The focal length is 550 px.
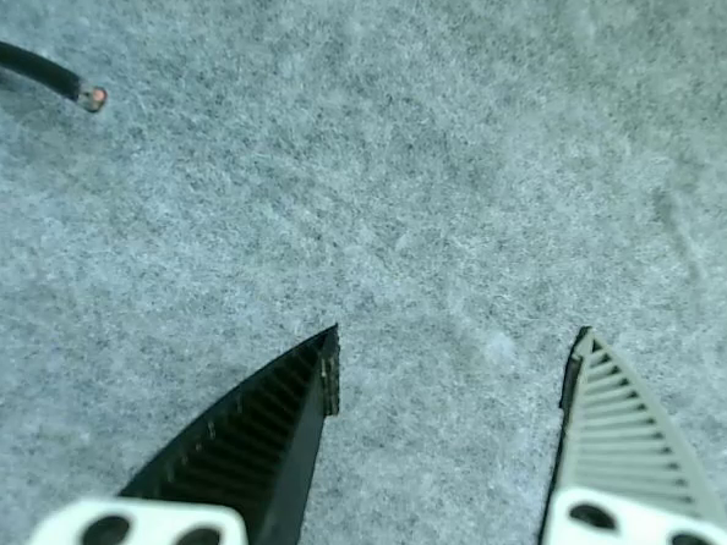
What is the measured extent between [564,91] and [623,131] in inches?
0.82

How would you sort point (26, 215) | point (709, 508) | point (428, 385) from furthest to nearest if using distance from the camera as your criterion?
point (428, 385), point (26, 215), point (709, 508)

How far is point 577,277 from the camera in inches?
6.30

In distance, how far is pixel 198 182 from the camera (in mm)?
142

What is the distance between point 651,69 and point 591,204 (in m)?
0.039

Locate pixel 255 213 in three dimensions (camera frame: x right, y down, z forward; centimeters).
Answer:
(-2.8, -1.6, 14.5)

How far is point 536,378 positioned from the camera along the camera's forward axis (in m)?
0.166

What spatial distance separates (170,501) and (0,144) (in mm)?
103

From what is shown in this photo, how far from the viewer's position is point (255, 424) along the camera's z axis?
3.80 inches

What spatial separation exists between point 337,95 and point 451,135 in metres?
0.032

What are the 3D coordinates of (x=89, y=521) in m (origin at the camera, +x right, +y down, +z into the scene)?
(-0.035, 0.032, 0.072)

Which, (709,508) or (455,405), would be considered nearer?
(709,508)

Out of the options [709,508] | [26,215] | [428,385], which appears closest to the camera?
[709,508]

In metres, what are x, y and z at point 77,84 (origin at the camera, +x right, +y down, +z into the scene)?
(-0.067, -0.044, 0.131)

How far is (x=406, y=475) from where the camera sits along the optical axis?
168mm

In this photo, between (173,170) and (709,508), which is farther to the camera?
(173,170)

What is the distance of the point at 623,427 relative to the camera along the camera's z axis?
0.093 metres

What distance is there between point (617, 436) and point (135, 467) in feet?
0.420

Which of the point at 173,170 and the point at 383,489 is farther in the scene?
the point at 383,489

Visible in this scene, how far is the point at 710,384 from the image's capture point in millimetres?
174

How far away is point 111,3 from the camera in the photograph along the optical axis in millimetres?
131

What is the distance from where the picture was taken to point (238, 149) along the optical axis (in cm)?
14.1

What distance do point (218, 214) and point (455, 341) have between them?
2.95 inches
